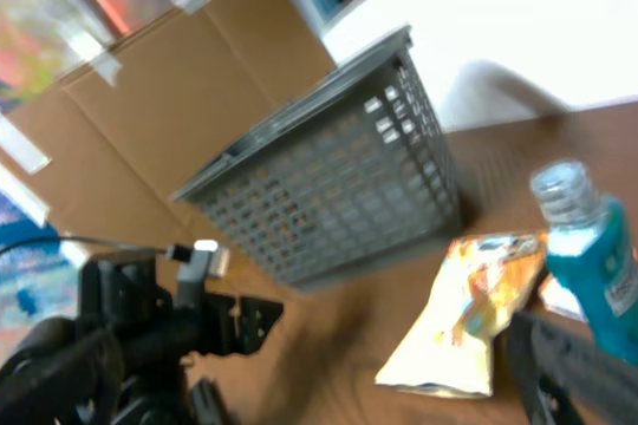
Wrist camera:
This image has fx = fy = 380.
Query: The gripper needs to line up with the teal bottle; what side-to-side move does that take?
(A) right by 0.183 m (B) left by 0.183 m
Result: A
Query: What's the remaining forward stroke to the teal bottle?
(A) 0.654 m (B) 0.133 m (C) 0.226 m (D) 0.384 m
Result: B
